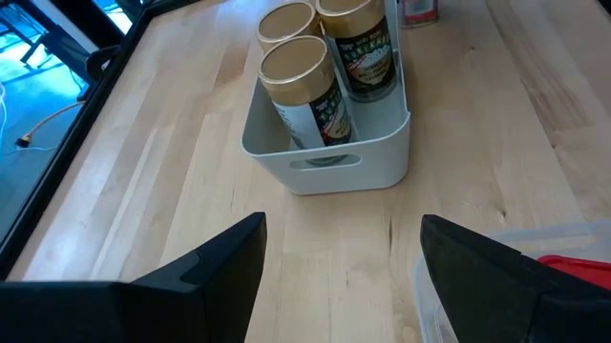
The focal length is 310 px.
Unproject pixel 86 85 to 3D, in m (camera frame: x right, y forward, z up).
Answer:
(-2.009, 2.769, 0.816)

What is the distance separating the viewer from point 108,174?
44.0cm

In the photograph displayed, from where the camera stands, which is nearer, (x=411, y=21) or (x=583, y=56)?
(x=583, y=56)

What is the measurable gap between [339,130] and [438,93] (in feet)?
0.40

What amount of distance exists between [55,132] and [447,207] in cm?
315.0

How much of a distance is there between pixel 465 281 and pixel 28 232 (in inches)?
21.98

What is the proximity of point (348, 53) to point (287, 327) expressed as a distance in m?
0.25

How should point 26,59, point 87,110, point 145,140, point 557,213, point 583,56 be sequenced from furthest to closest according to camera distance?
point 26,59 > point 87,110 > point 145,140 > point 583,56 > point 557,213

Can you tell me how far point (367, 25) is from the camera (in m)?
0.26

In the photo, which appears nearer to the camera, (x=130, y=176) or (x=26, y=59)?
(x=130, y=176)

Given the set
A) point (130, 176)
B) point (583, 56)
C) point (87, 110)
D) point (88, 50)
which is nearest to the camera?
point (583, 56)

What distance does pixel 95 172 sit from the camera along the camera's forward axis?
0.45 metres

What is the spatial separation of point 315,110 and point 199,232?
0.18 metres

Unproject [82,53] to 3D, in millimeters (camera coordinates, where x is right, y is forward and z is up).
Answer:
(-1827, 2475, 985)

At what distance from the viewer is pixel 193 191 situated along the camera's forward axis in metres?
0.37

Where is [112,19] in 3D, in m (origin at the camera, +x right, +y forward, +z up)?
(-0.821, 1.280, 0.653)

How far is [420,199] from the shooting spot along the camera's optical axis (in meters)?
0.27

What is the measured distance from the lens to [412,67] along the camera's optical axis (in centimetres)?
35.5

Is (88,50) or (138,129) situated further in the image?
(88,50)

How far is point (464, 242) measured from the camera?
0.264 ft

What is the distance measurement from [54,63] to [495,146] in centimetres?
424.6

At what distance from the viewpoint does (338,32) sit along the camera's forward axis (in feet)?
0.89

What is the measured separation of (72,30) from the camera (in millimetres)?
1213
